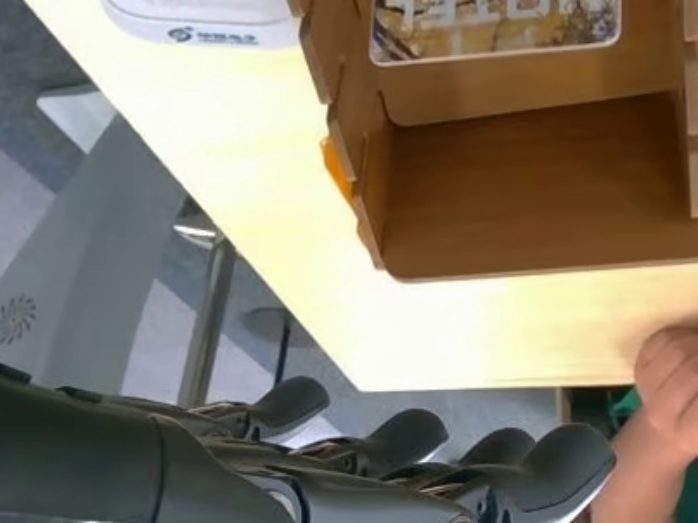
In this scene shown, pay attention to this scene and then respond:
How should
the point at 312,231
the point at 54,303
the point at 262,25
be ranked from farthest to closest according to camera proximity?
the point at 54,303
the point at 312,231
the point at 262,25

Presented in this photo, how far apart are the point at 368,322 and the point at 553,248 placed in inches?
15.13

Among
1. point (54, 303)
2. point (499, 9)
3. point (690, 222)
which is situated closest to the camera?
point (499, 9)

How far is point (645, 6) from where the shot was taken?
0.218 metres

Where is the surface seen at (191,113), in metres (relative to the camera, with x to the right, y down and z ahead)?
(-0.083, -0.078, 0.399)

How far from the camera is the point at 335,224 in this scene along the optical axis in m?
0.478

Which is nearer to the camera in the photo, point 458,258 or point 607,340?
point 458,258

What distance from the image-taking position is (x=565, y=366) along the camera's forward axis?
632 mm

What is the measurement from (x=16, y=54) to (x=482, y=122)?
1.534 metres

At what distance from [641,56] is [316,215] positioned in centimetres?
26.8

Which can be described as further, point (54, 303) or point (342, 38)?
point (54, 303)

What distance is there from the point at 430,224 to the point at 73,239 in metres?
1.270

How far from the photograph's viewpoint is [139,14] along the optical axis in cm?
30.5

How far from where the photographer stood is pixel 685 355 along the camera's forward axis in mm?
524

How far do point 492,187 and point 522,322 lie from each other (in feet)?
1.145

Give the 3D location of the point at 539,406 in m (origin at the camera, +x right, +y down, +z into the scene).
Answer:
(0.748, 0.567, 2.880)

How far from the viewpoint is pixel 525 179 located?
0.238 meters

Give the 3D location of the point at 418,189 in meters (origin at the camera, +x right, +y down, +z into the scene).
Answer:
(0.024, -0.024, 0.250)

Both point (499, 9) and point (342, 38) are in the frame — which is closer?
point (499, 9)

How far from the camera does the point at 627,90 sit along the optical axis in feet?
0.777

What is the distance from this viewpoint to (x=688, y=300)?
0.509 meters

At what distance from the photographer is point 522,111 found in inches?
9.93

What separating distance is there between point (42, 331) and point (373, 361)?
32.11 inches
